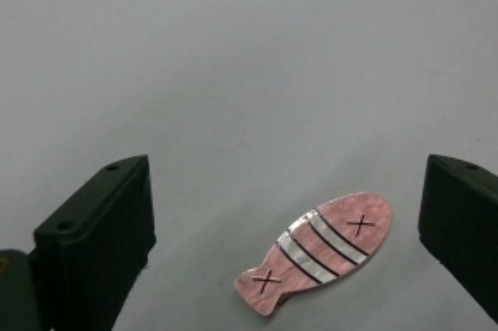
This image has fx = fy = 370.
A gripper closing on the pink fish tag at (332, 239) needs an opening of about 0.9 inches.
